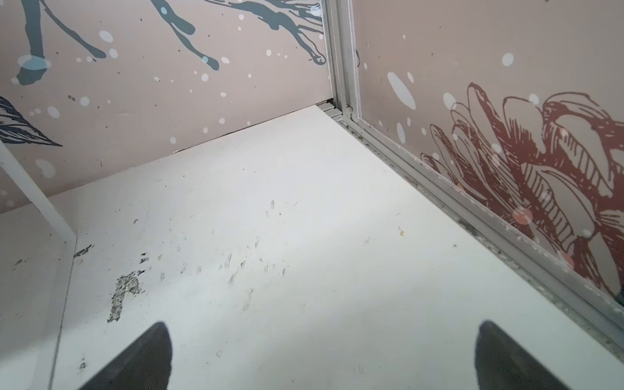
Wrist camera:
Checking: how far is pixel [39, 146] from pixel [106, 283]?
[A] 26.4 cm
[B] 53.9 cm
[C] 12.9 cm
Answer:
[A] 26.4 cm
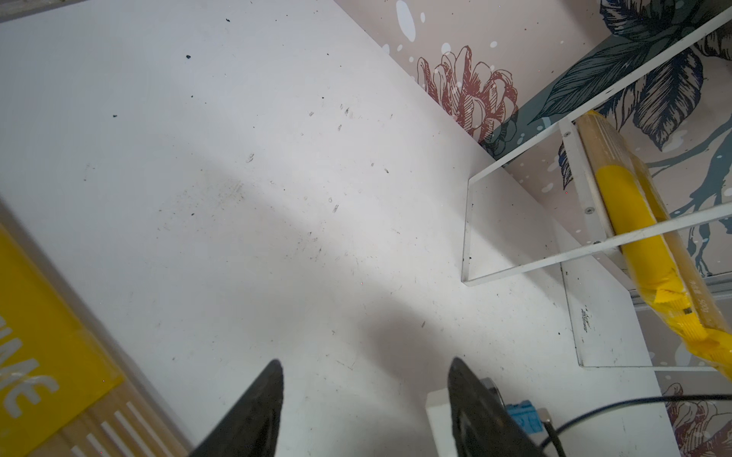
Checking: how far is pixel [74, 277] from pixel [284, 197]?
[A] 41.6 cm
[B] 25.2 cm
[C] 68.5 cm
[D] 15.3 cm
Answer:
[D] 15.3 cm
